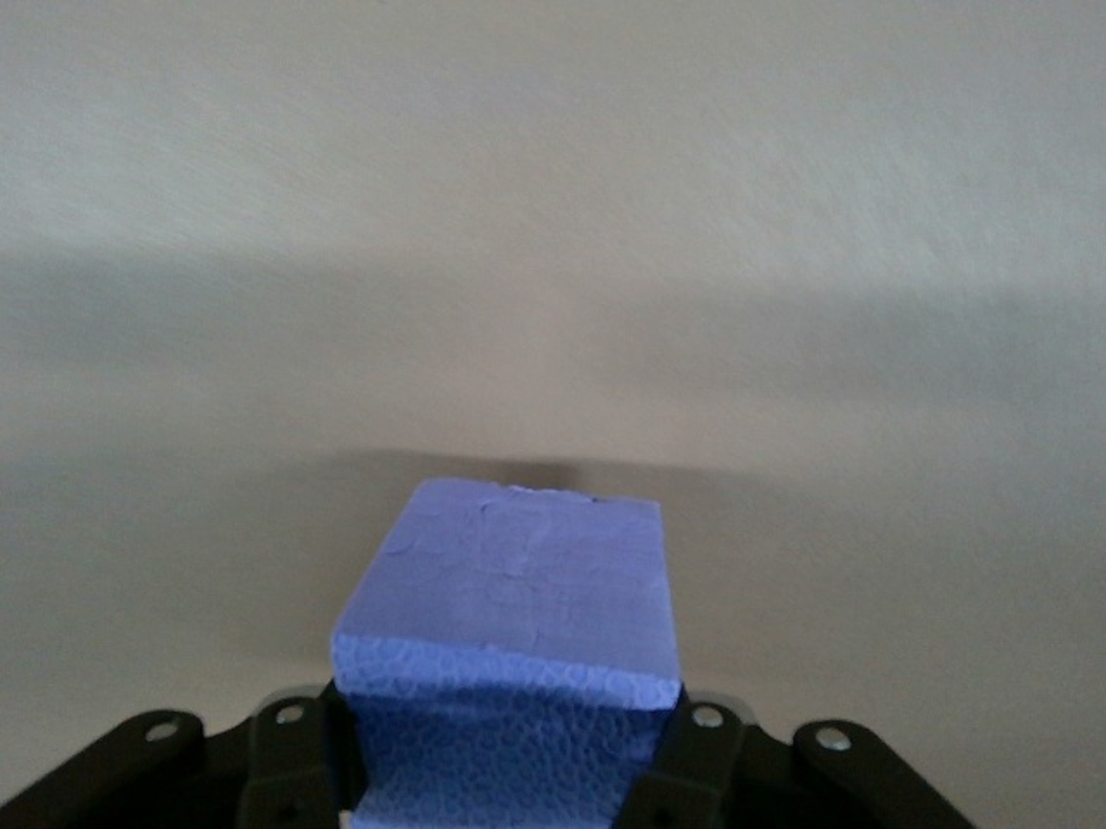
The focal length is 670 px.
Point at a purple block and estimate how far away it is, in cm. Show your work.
Location: (508, 669)
Edges: (332, 652), (676, 652)
Span in pixels = 676 - 332 = 344 px
Physical span: about 6.0 cm
Depth = focal length * physical span / span in pixels = 670 * 6.0 / 344 = 11.7 cm
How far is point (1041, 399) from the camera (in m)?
0.208
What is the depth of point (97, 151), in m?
0.186
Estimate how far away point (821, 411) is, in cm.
20.8
